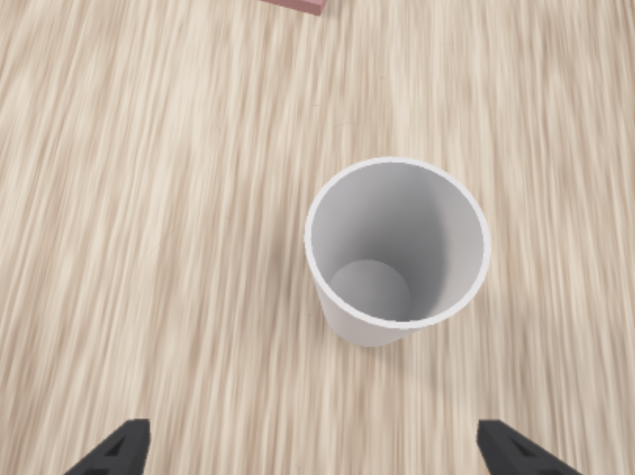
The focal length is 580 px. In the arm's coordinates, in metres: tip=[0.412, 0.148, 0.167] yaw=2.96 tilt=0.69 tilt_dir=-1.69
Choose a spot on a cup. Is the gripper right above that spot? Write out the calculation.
Cup: at (394, 249)
Spot straight below the gripper: (302, 449)
Error right in the image: about 0.058 m
Error up in the image: about 0.115 m
Image right, in the arm's axes = (cos(yaw), sin(yaw)) = (cos(2.96), sin(2.96)) = (-0.984, 0.181)
Image up, in the arm's axes = (-sin(yaw), cos(yaw)) = (-0.181, -0.984)
Move = error right * image right + error up * image up = 0.058 * (-0.984, 0.181) + 0.115 * (-0.181, -0.984) = (-0.078, -0.103) m
New position = tip + move = (0.412, 0.148) + (-0.078, -0.103) = (0.334, 0.045) m
Distance to move = sqrt((-0.078)^2 + (-0.103)^2) = 0.129 m
Lined up (within 0.02 m)? 0.129 >= 0.02, so no
